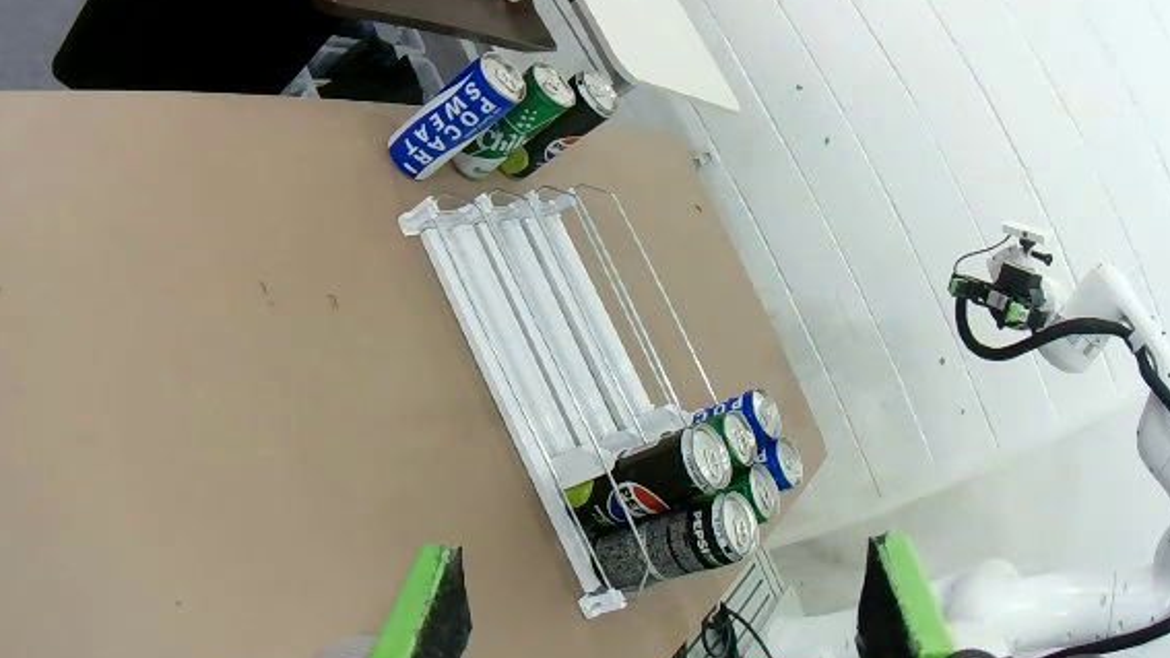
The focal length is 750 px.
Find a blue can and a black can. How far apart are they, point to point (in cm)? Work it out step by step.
Blue can: pixel (488, 87), depth ≈ 59.9 cm
Black can: pixel (593, 89), depth ≈ 71.1 cm
Offset in the image plane ≈ 10.0 cm
Depth offset = 71.1 − 59.9 = 11.2 cm
Straight-line distance = √(offset in the image plane² + depth offset²) = √(10.0² + 11.2²) = 15.0 cm
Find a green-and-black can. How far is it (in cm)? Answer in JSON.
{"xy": [547, 97], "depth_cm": 65.0}
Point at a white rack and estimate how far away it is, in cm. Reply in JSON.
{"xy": [576, 399], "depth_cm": 70.1}
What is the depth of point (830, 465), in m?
2.106
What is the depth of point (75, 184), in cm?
41.3
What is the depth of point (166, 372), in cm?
41.9
